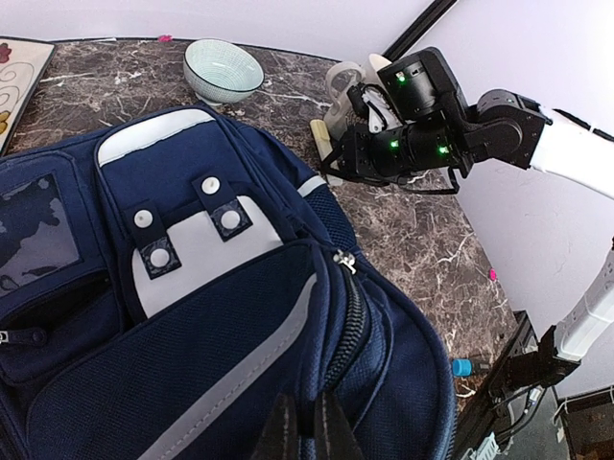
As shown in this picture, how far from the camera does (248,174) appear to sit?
0.257 metres

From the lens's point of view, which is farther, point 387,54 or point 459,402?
point 387,54

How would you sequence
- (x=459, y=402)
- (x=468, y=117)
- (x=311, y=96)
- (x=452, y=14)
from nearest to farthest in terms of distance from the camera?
(x=468, y=117)
(x=459, y=402)
(x=311, y=96)
(x=452, y=14)

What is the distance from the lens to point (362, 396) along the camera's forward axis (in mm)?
101

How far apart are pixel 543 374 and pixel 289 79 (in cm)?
67.6

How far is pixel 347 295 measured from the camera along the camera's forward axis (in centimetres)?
12.3

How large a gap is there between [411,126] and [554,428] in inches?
31.06

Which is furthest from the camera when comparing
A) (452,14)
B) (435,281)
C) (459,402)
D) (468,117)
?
(452,14)

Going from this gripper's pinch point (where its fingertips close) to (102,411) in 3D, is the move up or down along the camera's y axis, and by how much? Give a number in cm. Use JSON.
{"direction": "down", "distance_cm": 3.1}

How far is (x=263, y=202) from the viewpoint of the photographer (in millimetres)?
246

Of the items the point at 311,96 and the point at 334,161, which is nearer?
the point at 334,161

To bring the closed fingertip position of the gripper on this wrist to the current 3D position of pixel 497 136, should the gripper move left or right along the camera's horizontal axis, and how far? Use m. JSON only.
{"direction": "right", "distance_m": 0.178}

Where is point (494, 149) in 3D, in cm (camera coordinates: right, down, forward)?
(18.2, -7.6, 26.3)

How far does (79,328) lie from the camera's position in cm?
16.7

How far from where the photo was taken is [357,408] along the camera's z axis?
0.322ft

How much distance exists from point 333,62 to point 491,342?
0.663m

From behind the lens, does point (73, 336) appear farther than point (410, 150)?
No

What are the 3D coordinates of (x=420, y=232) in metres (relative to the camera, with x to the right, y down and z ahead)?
(0.207, 0.002, 0.534)

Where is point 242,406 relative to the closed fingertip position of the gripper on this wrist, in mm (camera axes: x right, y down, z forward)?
(-24, 12, 18)

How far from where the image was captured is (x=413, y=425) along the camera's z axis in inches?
3.64

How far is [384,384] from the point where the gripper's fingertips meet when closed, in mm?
30

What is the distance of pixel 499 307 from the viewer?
22.76 inches

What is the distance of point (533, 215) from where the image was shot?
59.5 centimetres

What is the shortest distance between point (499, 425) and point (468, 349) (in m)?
0.165

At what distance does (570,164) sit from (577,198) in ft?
1.341

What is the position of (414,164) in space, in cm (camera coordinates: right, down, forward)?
(12.6, -7.2, 33.6)

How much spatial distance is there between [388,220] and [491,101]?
0.264m
